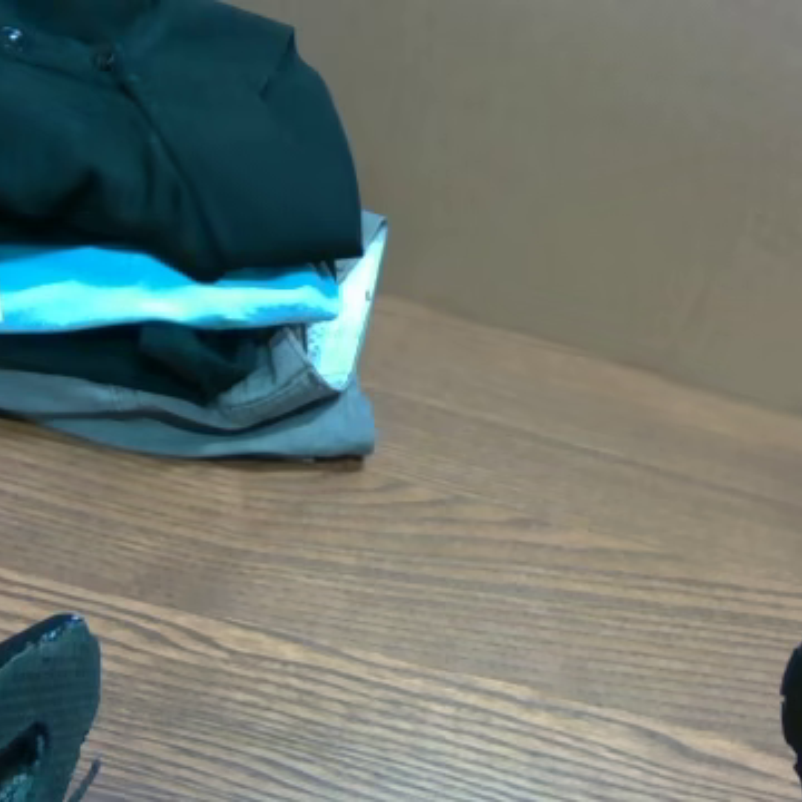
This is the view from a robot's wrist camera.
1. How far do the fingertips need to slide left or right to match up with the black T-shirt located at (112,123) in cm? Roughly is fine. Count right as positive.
-14
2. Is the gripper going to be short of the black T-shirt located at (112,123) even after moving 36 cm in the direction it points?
no
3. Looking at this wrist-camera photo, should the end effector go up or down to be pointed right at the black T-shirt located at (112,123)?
up
